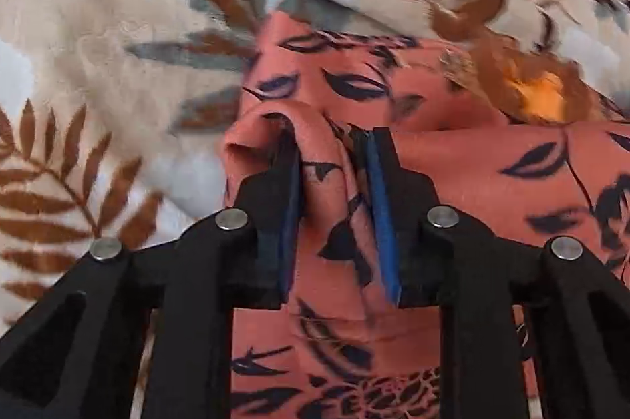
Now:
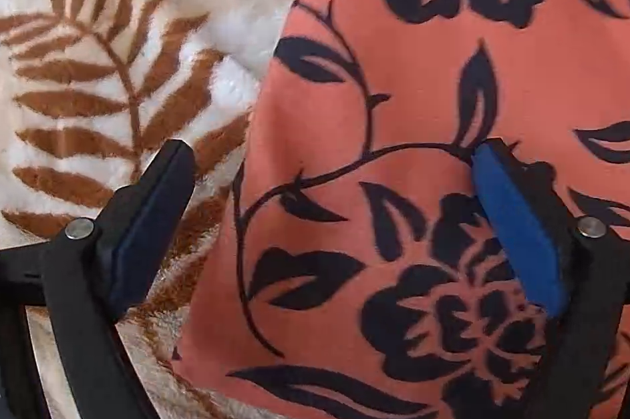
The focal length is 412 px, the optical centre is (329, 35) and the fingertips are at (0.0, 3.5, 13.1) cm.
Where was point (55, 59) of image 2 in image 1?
[17, 189]
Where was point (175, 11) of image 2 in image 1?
[118, 160]
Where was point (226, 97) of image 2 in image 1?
[168, 228]
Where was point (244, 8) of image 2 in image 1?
[168, 153]
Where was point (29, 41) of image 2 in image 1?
out of view
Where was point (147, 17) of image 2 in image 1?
[94, 161]
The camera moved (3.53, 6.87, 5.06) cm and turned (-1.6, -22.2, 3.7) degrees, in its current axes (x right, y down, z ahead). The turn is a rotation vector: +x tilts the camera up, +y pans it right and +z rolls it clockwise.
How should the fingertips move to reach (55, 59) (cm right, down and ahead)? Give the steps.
In image 1: (17, 189)
Lens distortion: too large to triangulate
Depth ≈ 14.6 cm
Right of the camera ≈ -11.6 cm
Down from the camera ≈ 1.0 cm
From the fingertips = (right, down, depth) - fingertips = (-11.6, 1.0, 14.6) - (0.0, 3.5, 13.1) = (-11.6, -2.5, 1.5) cm
Between the fingers? no
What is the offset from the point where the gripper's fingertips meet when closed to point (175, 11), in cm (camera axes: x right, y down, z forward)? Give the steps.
In image 1: (118, 160)
Lens distortion: too large to triangulate
Depth ≈ 15.7 cm
Right of the camera ≈ -6.2 cm
Down from the camera ≈ -0.9 cm
From the fingertips = (right, down, depth) - fingertips = (-6.2, -0.9, 15.7) - (0.0, 3.5, 13.1) = (-6.2, -4.4, 2.6) cm
Between the fingers? no
